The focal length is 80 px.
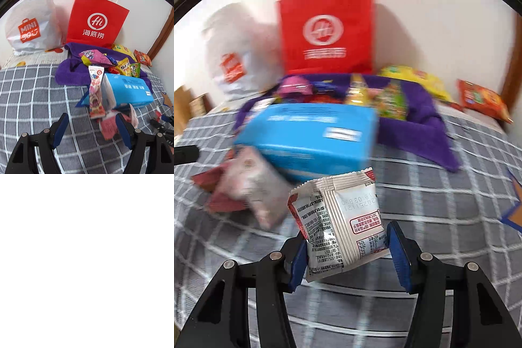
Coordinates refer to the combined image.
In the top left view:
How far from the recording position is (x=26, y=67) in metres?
0.204

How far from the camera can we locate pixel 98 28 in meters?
0.289

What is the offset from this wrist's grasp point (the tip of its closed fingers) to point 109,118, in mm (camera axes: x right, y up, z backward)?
(35, -16, -16)

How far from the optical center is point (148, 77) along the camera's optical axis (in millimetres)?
371

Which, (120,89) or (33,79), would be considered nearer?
(120,89)

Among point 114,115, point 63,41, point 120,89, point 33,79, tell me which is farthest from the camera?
point 63,41

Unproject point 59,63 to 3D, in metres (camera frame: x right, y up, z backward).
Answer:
(-0.090, 0.075, -0.250)

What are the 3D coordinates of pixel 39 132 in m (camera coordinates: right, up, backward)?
(-0.095, -0.086, -0.125)

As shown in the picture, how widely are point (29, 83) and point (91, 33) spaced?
1.006ft

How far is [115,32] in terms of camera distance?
0.304 m

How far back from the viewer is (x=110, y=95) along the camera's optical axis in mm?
169

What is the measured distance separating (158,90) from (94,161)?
0.459 meters

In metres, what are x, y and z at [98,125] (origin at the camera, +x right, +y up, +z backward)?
(0.024, -0.084, -0.162)

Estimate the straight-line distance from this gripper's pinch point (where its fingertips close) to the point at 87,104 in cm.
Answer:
6.3

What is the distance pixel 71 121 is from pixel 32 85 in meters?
0.138

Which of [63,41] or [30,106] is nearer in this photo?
[30,106]

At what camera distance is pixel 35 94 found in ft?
0.559

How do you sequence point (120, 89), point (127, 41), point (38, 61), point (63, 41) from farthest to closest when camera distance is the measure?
point (127, 41), point (63, 41), point (38, 61), point (120, 89)

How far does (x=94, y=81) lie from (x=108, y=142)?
140 mm

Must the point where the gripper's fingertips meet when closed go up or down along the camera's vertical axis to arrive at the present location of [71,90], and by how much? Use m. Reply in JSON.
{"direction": "up", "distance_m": 0.034}

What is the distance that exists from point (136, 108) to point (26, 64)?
39.7cm

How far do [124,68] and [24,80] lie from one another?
330 mm

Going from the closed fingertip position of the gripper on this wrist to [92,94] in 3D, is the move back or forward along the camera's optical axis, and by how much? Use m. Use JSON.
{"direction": "forward", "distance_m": 0.046}

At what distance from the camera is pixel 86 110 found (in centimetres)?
18.1

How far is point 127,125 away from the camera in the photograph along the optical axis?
7.6 centimetres

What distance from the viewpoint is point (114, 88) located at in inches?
6.51
